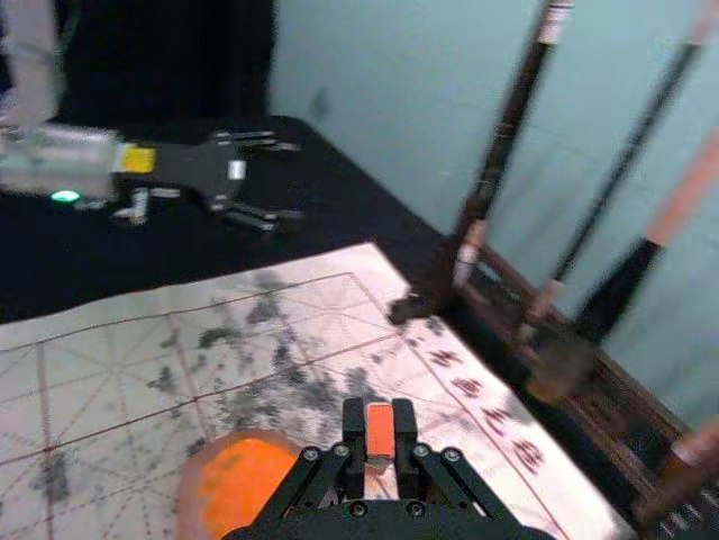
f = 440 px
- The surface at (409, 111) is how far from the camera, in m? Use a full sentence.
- The distance between the lens and the surface at (409, 111) is 0.600 meters.
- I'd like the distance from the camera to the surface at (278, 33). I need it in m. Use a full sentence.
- The surface at (278, 33) appears at a camera distance of 0.870 meters.
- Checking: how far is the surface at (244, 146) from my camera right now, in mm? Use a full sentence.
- Seen from the camera, the surface at (244, 146) lies at a depth of 391 millimeters.
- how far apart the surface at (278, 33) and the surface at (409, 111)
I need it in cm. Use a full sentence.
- The distance of the surface at (278, 33) from the surface at (409, 111) is about 43.4 centimeters.
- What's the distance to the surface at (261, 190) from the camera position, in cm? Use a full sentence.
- The z-distance from the camera to the surface at (261, 190) is 60.9 centimeters.
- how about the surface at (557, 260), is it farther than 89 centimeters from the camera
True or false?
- False
